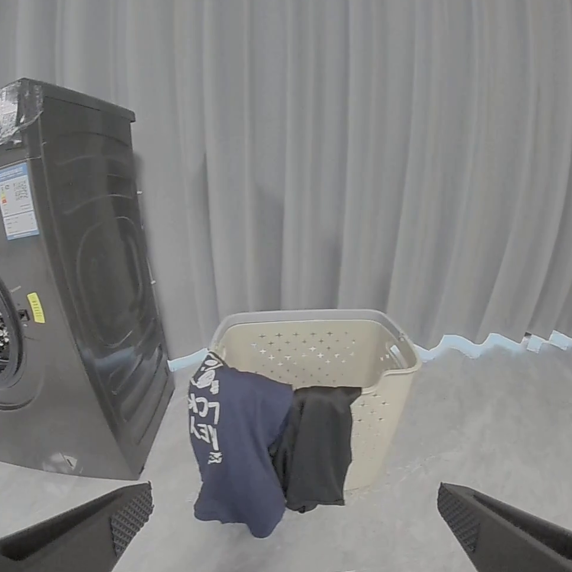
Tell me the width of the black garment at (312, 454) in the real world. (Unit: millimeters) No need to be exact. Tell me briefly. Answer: 135 millimeters
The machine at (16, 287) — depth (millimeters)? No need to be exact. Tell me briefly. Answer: Somewhere near 413 millimeters.
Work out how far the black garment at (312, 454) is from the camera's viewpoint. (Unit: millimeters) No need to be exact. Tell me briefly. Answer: About 501 millimeters from the camera.
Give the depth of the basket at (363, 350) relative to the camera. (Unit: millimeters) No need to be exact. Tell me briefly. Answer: Estimated at 744 millimeters.
